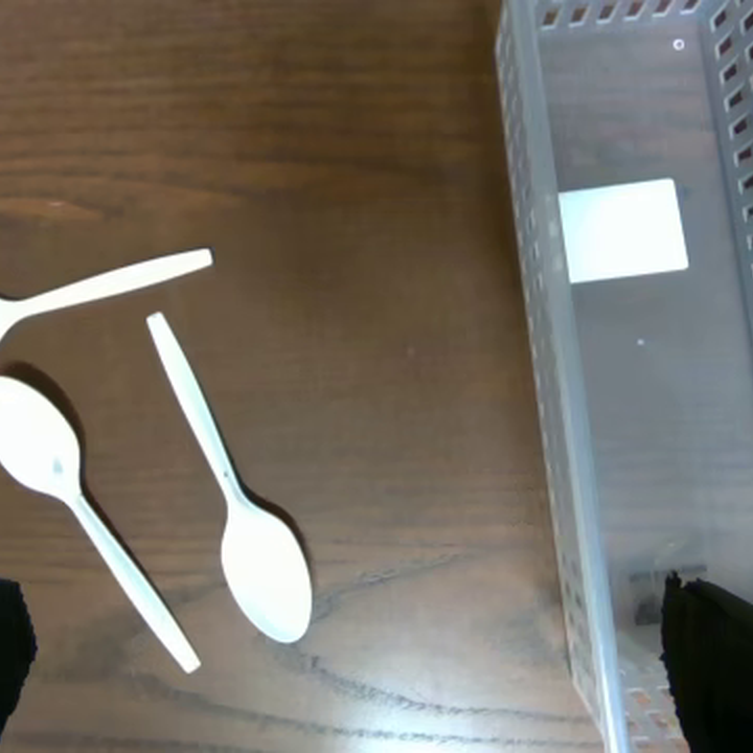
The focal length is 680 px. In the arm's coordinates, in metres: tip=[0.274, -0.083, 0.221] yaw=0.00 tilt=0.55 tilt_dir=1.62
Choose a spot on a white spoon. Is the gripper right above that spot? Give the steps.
White spoon: pixel (28, 429)
Where the gripper would land: (347, 494)
Offset right in the picture ~ -0.154 m
Offset up in the picture ~ 0.029 m
Picture right, in the arm's axes = (cos(yaw), sin(yaw)) = (cos(0.00), sin(0.00)) = (1.000, 0.000)
Picture up, in the arm's axes = (-sin(yaw), cos(yaw)) = (0.000, 1.000)
Move = offset right * picture right + offset up * picture up = -0.154 * (1.000, 0.000) + 0.029 * (0.000, 1.000) = (-0.154, 0.029) m
New position = tip + move = (0.274, -0.083) + (-0.154, 0.029) = (0.120, -0.054) m
Length of the move = sqrt((-0.154)**2 + 0.029**2) = 0.157 m
Lined up (within 0.02 m)? 0.157 >= 0.02, so no
